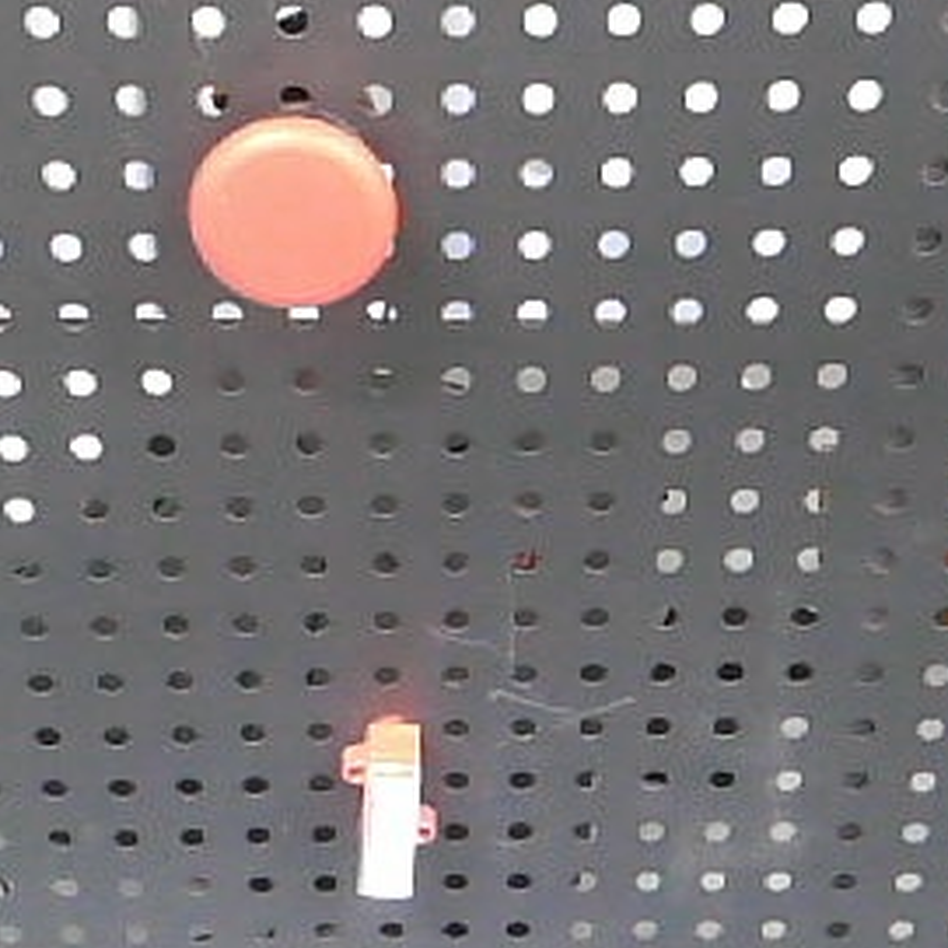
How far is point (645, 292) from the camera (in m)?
0.35
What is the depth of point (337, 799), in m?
0.41
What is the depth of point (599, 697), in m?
0.40
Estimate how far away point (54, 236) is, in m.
0.34
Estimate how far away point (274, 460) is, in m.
0.37
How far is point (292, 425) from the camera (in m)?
0.37
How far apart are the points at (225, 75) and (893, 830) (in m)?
0.24
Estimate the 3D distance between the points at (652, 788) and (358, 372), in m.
0.13
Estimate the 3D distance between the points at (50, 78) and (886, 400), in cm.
18.4
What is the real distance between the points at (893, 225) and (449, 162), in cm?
9.0
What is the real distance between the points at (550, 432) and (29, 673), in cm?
13.3
